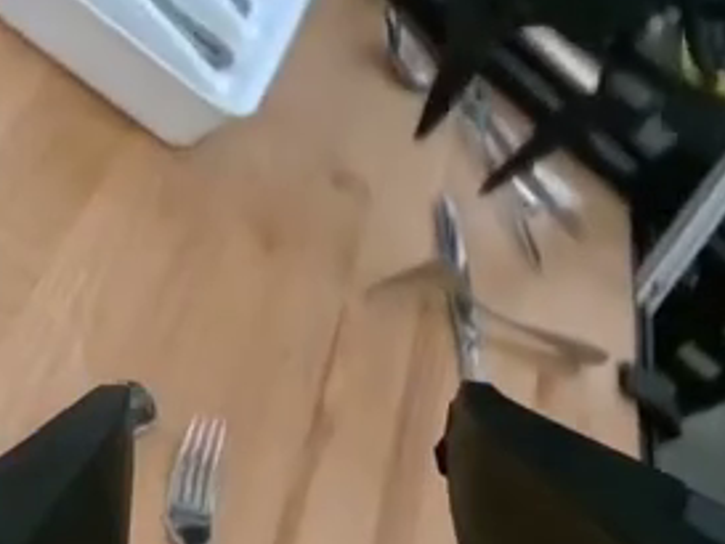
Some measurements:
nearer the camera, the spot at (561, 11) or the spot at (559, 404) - the spot at (561, 11)
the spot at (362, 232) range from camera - 0.51 m
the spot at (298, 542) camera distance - 0.37 m
